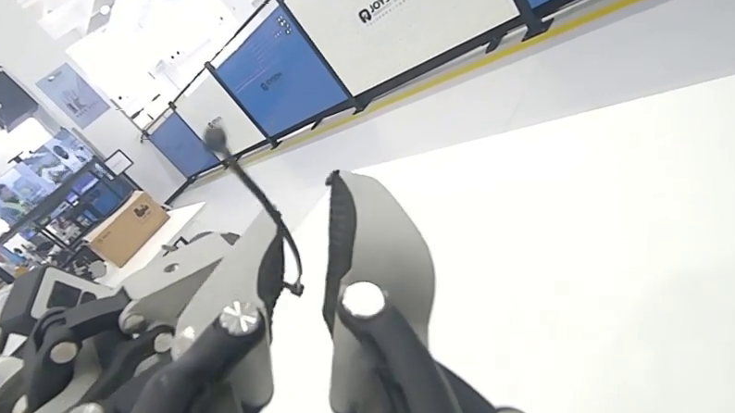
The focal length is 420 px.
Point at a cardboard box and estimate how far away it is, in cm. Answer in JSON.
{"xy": [123, 234], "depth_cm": 163.5}
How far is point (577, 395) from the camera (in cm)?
23.5
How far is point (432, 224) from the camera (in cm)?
44.9
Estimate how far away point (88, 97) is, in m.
4.053
